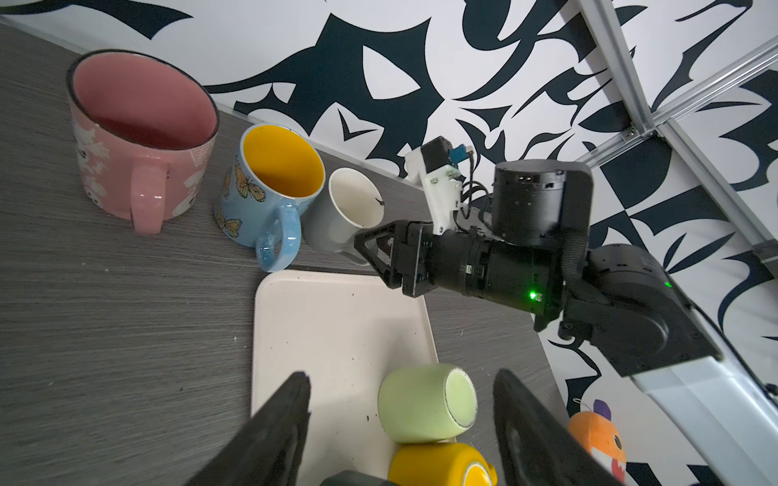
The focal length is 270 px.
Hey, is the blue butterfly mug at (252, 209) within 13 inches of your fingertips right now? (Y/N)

Y

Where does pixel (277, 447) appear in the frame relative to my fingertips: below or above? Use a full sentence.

Pixel (277, 447) appears below the fingertips in the frame.

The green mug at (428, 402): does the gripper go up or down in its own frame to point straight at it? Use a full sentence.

To aim directly at the green mug at (428, 402), the end effector must shift, in its own frame, down.

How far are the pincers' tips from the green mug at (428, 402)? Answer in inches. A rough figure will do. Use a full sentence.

The distance from the fingertips to the green mug at (428, 402) is 10 inches.

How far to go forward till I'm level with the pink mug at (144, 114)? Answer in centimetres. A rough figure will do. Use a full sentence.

The remaining forward travel before the fingers are even with the pink mug at (144, 114) is 20 centimetres.

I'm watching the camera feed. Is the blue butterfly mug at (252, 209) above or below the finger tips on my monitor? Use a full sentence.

The blue butterfly mug at (252, 209) appears above the finger tips in the 2D image.

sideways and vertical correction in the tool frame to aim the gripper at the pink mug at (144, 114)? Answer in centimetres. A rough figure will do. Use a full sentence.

The in-plane displacement from the gripper axis to the pink mug at (144, 114) amounts to 22 centimetres left and 7 centimetres up.

